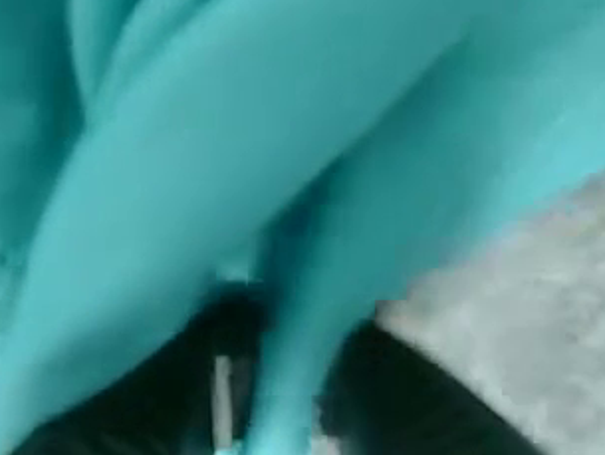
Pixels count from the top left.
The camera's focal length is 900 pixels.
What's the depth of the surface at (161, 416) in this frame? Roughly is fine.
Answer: Approx. 0.11m.
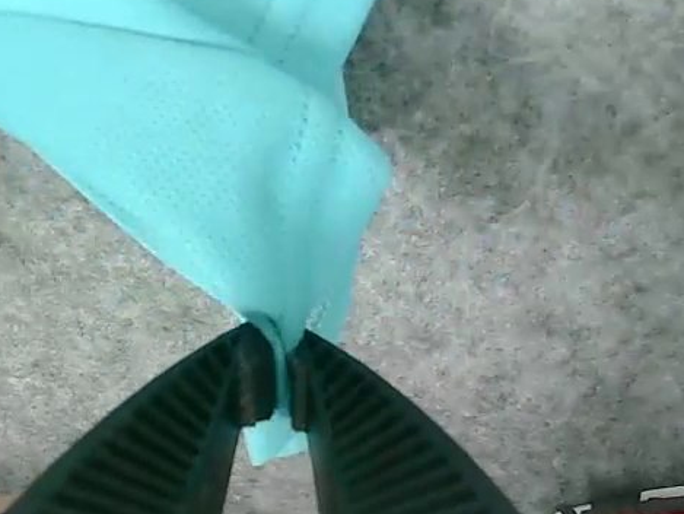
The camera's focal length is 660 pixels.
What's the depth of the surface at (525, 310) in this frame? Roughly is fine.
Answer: Approx. 0.22m.
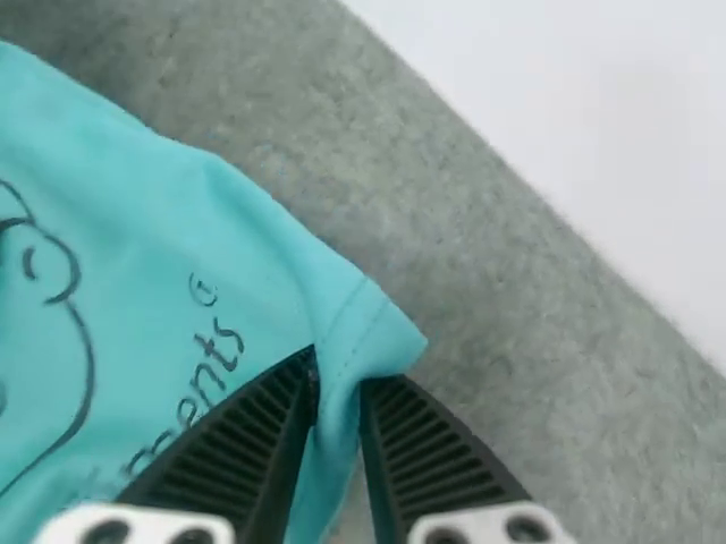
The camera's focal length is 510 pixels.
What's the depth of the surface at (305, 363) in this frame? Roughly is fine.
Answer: Approx. 0.12m.
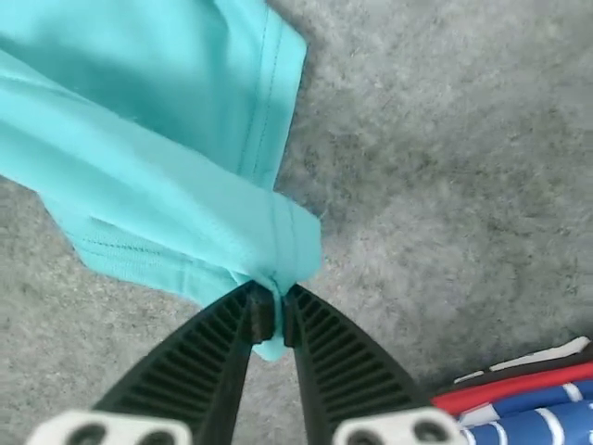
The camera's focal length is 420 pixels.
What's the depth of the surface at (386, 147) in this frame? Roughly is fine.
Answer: Approx. 0.21m.
